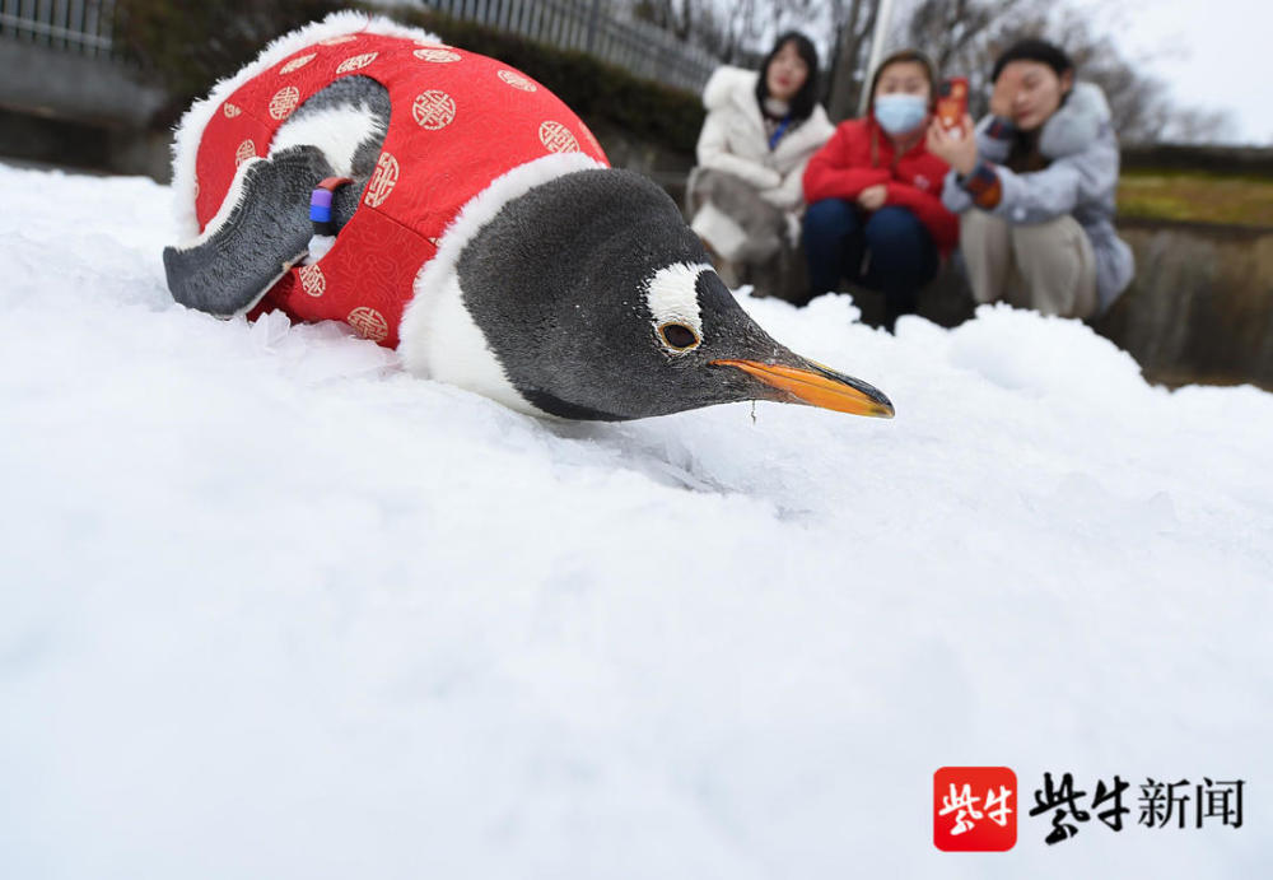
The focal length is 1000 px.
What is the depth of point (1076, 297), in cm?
332.2
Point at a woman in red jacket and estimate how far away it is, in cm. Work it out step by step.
Location: (881, 192)
Edge pixels: (886, 325), (904, 50)
Apparent size = sqrt((904 - 886)^2 + (325 - 50)^2) = 276 px
True size: about 96.4 cm
Depth = focal length * true size / apparent size = 1000 * 96.4 / 276 = 349.3 cm
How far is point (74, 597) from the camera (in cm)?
102.3
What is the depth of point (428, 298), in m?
1.53
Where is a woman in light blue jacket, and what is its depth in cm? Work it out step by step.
Location: (1038, 187)
Edge pixels: (1020, 42), (1053, 312)
Apparent size = sqrt((1053 - 1020)^2 + (312 - 42)^2) = 272 px
True size: about 87.8 cm
Depth = focal length * true size / apparent size = 1000 * 87.8 / 272 = 322.8 cm
